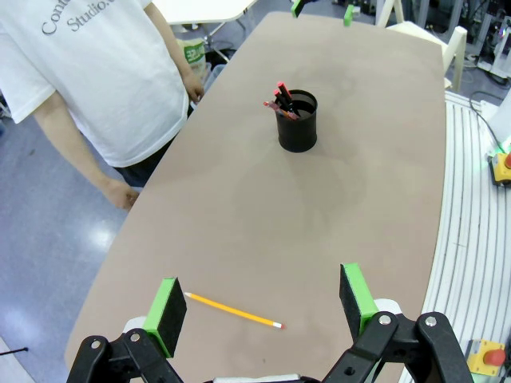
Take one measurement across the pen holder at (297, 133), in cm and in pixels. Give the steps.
Actual size ≈ 12.7 cm
Opposite edges: (295, 152), (297, 89)
Size in pixels = √((297 − 295)² + (152 − 89)²) = 63 px
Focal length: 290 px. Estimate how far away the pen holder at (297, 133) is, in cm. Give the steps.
Distance = focal length × actual size ÷ size in pixels = 290 × 12.7 ÷ 63 = 58.5 cm
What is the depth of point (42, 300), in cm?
154.1
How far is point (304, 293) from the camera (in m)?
0.46
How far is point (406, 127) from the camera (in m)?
0.58
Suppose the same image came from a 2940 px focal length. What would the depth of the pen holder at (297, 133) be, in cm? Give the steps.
Distance = focal length × actual size ÷ size in pixels = 2940 × 12.7 ÷ 63 = 592.7 cm
